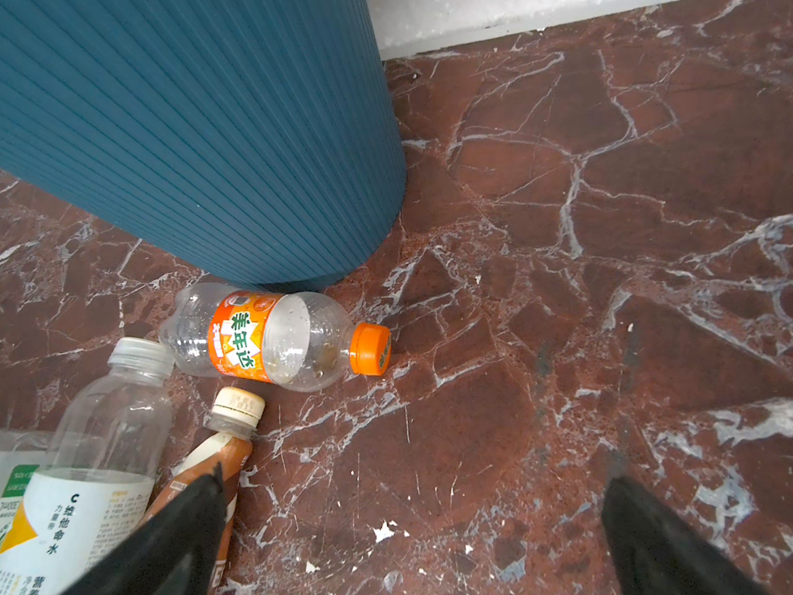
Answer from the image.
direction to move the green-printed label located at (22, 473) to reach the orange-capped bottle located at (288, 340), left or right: right
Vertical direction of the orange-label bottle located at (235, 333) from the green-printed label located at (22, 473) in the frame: up
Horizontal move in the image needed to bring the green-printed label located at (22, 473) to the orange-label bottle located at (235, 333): right.
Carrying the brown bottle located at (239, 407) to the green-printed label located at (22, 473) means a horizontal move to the left in the frame.
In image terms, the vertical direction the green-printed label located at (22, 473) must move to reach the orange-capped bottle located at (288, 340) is up.
